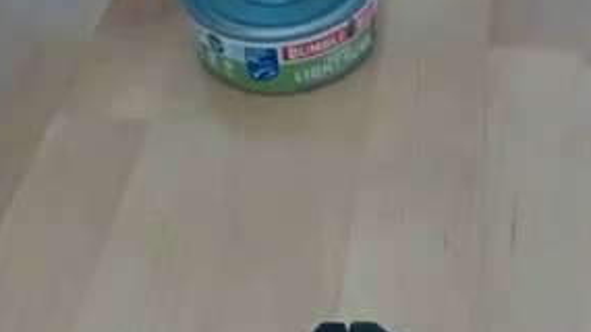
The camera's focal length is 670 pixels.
whether the spot at pixel [152, 32] is farther from the viewer than the spot at pixel [96, 191]
Reply YES or NO. Answer: YES.
How much distance separates the camera from the tuna can near [278, 1]? I need it in centimeters. Just the number. Answer: 28.0
If I'm looking through this camera, how far away is the spot at pixel [65, 171]? I need it in centimeters. Just the number. Answer: 27.1
What distance separates the tuna can near [278, 1] from the spot at pixel [96, 191]? I need it in centimeters. Just the number. Answer: 10.6
In three-dimensional space, how far apart are the spot at pixel [19, 245] and the spot at pixel [496, 59]? I need it in centimeters. Just the number. Answer: 20.5
quick q: the spot at pixel [496, 59] under 40 centimeters from the cam? Reply YES or NO. Answer: YES.
